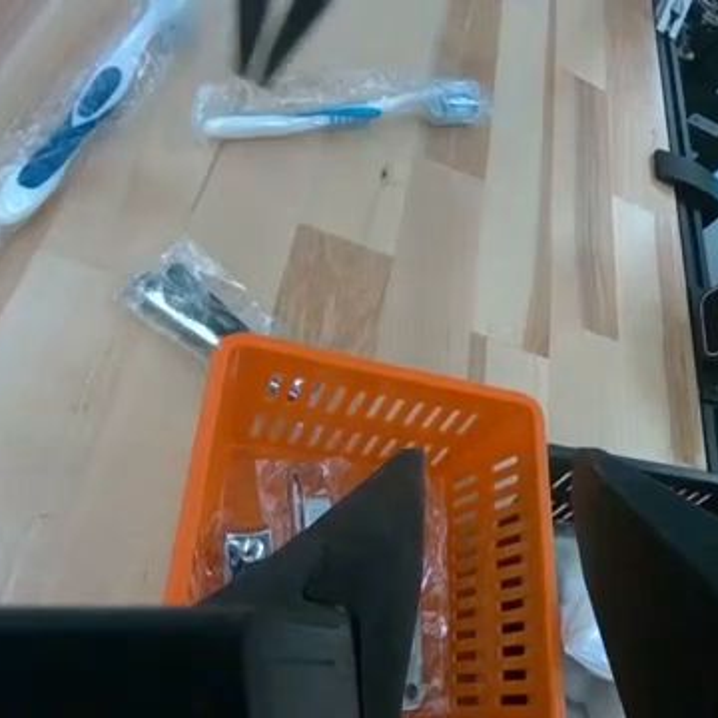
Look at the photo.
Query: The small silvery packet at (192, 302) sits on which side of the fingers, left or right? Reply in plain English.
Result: Measured against the claw, the small silvery packet at (192, 302) lies left.
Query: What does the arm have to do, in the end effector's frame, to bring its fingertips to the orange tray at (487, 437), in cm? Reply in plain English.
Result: Measured from the fingertips in the gripper frame, the orange tray at (487, 437) lies 0.3cm to the right, 5.3cm down and 12.3cm forward.
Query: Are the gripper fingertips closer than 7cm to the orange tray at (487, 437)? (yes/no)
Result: no
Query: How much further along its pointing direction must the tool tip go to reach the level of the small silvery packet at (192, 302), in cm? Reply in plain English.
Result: Only counting the approach direction, the small silvery packet at (192, 302) is forward of the fingertip plane by 15.2cm.
